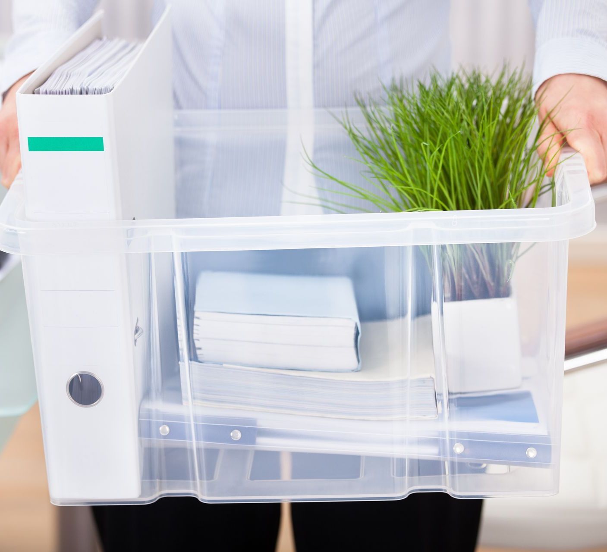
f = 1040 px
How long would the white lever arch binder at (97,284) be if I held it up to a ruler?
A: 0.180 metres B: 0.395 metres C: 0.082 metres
B
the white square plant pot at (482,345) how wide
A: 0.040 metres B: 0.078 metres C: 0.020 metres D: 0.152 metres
B
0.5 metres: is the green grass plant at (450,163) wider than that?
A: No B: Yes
A
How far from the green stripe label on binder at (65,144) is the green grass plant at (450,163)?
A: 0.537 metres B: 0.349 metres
B
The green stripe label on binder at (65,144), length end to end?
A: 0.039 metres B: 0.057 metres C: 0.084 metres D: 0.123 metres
B
